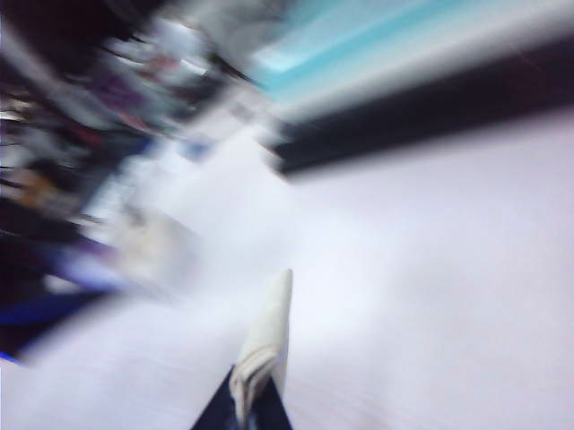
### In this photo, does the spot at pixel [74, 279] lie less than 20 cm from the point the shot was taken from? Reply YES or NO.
NO.

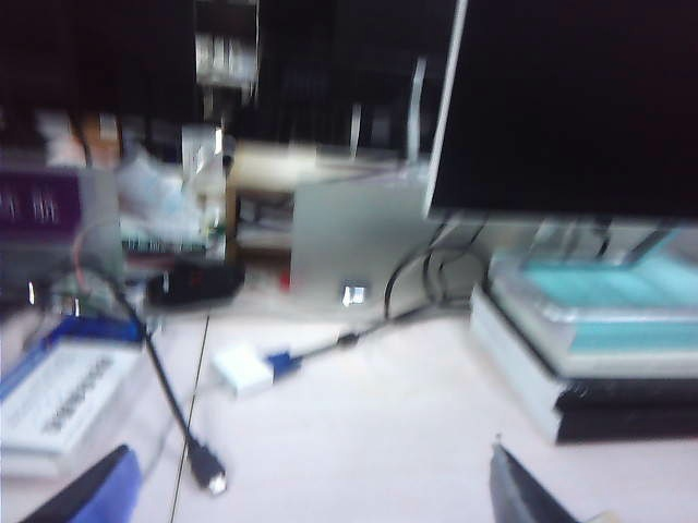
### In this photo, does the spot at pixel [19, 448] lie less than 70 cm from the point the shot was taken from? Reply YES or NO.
YES.

